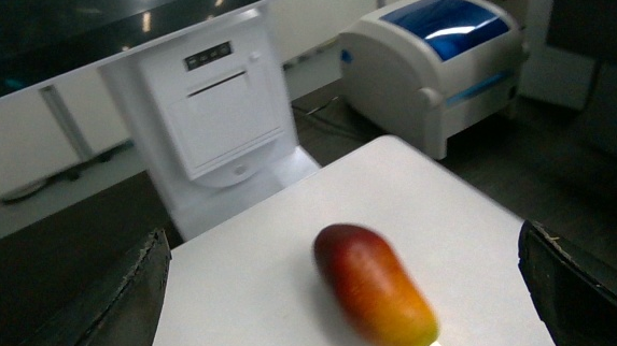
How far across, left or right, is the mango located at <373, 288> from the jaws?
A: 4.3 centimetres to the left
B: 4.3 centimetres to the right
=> B
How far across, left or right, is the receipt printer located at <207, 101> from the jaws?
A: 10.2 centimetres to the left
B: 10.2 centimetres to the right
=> A
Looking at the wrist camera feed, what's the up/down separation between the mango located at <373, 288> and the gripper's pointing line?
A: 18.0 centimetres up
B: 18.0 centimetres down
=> B
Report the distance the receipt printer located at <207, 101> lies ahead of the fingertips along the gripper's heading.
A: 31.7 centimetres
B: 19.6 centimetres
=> A
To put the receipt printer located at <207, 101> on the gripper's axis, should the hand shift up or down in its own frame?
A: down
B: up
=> A
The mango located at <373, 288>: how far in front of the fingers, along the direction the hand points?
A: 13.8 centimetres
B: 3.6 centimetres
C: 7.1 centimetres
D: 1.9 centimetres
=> A
